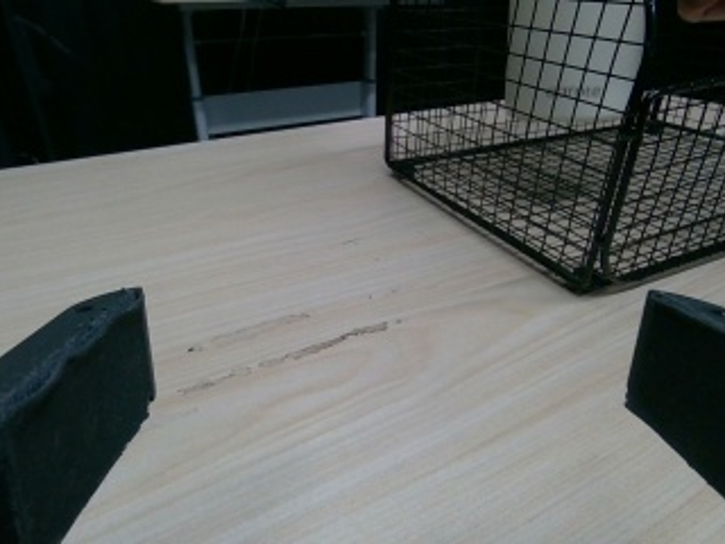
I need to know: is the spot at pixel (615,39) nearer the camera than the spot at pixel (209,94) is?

yes

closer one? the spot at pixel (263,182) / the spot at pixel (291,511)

The spot at pixel (291,511).

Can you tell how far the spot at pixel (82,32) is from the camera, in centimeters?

The spot at pixel (82,32) sits about 153.3 centimeters away.

